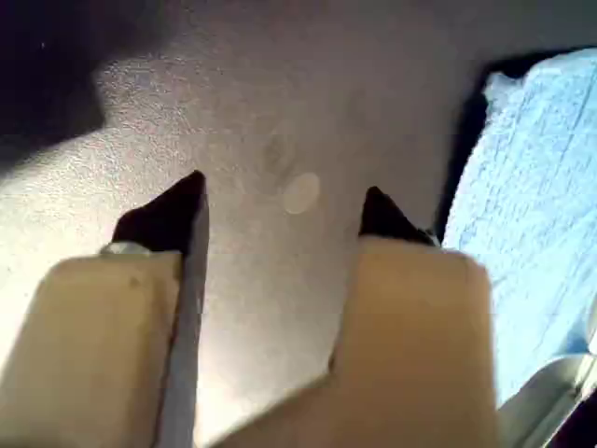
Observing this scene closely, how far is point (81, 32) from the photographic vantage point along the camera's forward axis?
0.243 ft

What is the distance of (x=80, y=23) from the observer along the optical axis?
0.241 ft

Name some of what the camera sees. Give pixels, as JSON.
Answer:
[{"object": "cloth", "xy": [532, 215]}]

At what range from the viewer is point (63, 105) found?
0.08 m

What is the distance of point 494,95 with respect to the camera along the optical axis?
0.15 metres

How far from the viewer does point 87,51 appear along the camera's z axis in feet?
0.25

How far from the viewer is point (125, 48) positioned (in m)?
0.08

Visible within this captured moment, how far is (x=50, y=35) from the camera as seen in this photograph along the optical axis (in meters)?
0.07
